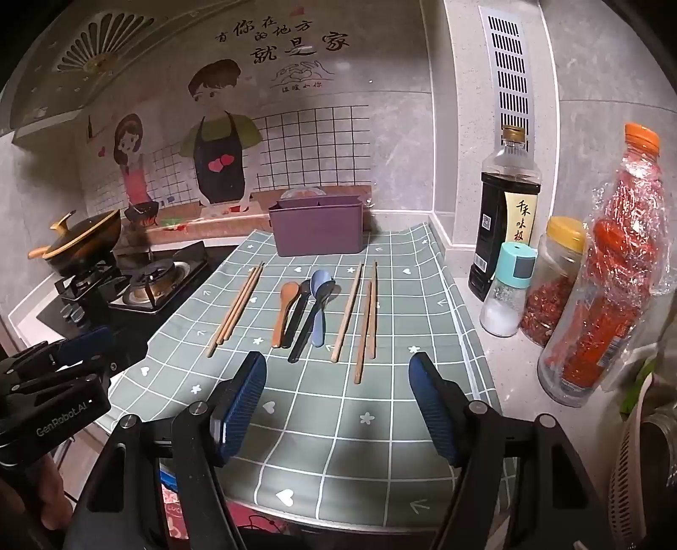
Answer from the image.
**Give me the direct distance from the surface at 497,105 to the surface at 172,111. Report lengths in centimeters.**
about 79.5 centimeters

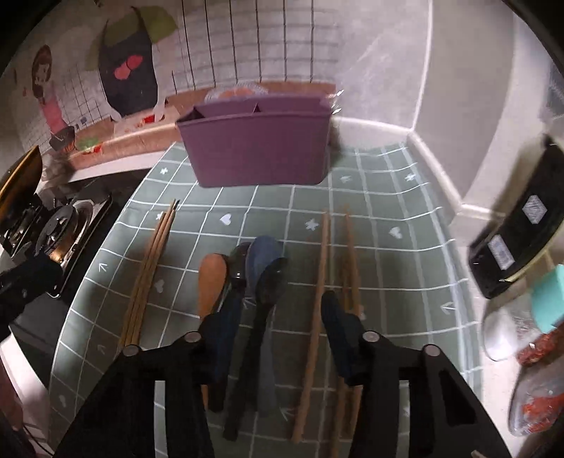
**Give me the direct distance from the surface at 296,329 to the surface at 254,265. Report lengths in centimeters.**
about 6.7 centimeters

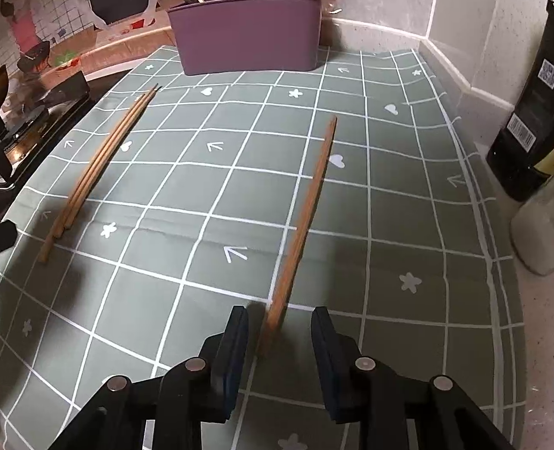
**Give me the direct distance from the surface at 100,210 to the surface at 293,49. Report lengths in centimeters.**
about 27.5 centimeters

